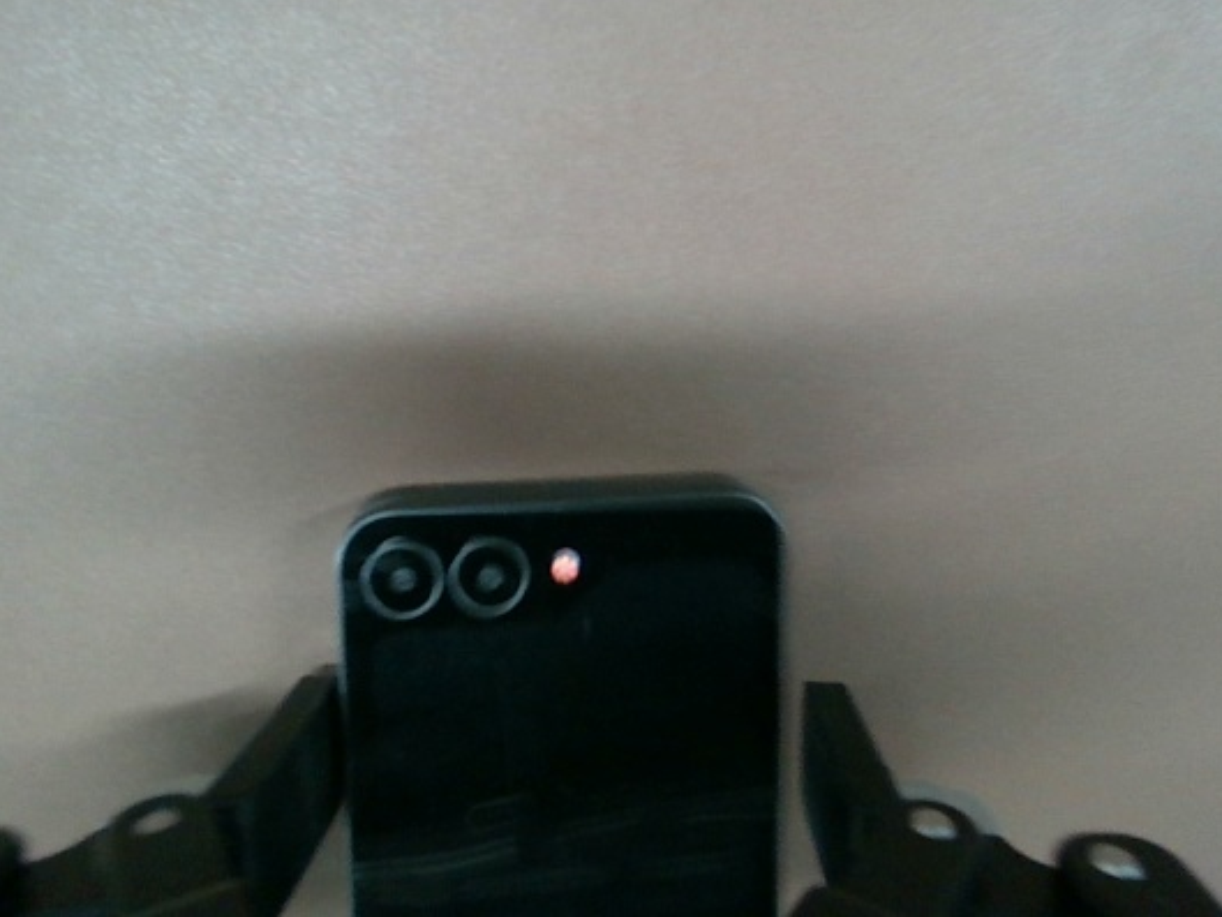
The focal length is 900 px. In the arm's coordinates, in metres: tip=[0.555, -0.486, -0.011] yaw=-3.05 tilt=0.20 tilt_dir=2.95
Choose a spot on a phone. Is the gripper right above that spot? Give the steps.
Phone: pixel (564, 675)
Spot straight below the gripper: (574, 711)
Offset right in the picture: about -0.004 m
Offset up in the picture: about 0.020 m
Picture right, in the arm's axes = (cos(yaw), sin(yaw)) = (cos(-3.05), sin(-3.05)) = (-0.996, -0.091)
Picture up, in the arm's axes = (-sin(yaw), cos(yaw)) = (0.091, -0.996)
Move = offset right * picture right + offset up * picture up = -0.004 * (-0.996, -0.091) + 0.020 * (0.091, -0.996) = (0.006, -0.020) m
Goal = tip + move = (0.555, -0.486) + (0.006, -0.020) = (0.561, -0.506) m
Distance to move = sqrt(0.006^2 + (-0.020)^2) = 0.021 m
Lined up (within 0.02 m)? 0.021 >= 0.02, so no
